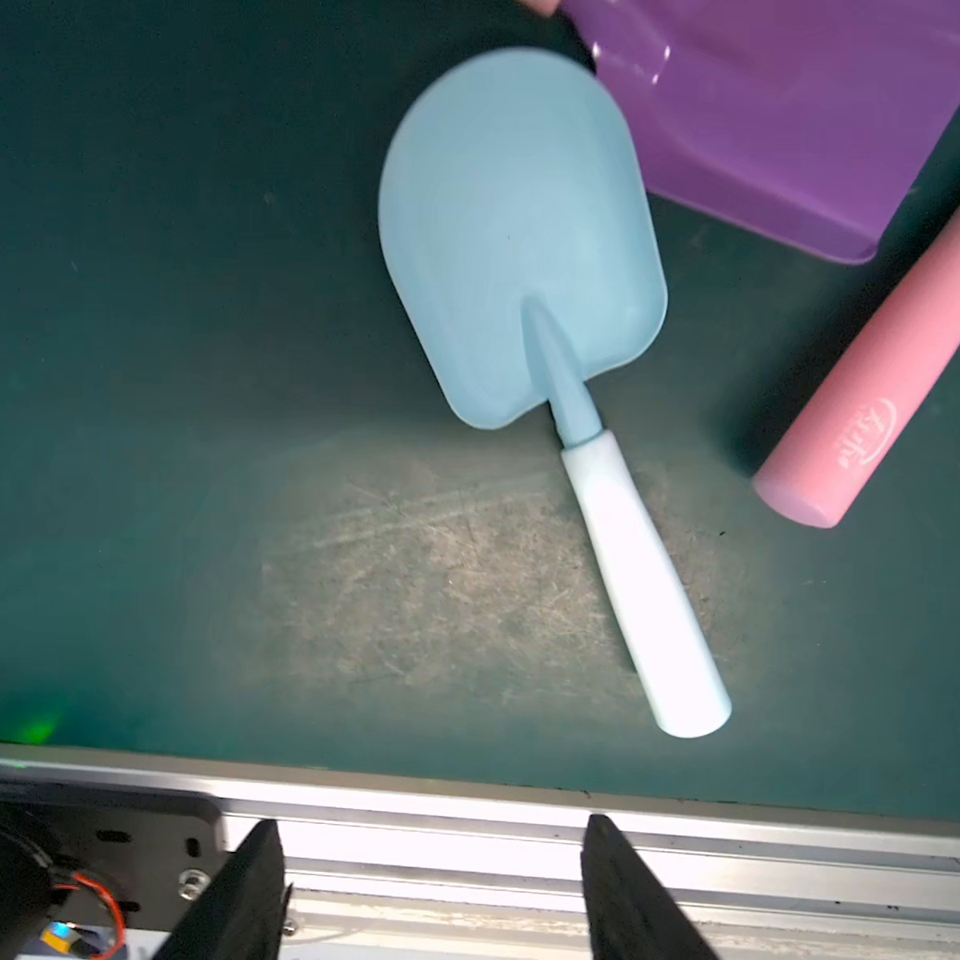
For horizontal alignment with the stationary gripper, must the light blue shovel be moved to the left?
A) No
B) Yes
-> B
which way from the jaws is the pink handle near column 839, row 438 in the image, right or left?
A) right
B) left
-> A
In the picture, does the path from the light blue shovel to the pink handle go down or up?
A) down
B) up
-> A
